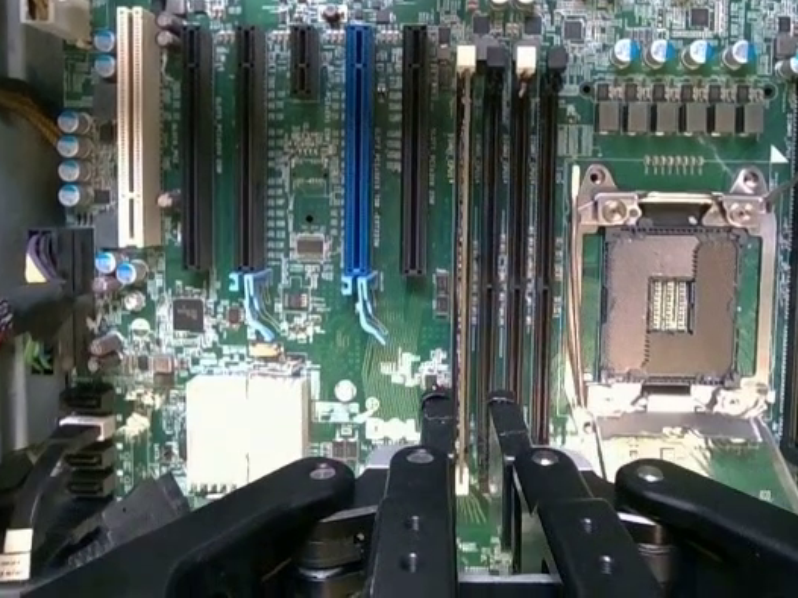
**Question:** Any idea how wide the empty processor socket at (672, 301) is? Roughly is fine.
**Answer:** roughly 5cm

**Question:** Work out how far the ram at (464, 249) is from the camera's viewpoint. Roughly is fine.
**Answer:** 22cm from the camera.

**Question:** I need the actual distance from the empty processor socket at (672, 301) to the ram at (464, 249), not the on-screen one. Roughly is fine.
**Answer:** The distance is about 8cm.

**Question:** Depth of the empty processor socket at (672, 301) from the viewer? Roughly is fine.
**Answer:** It's roughly 22cm from the lens.

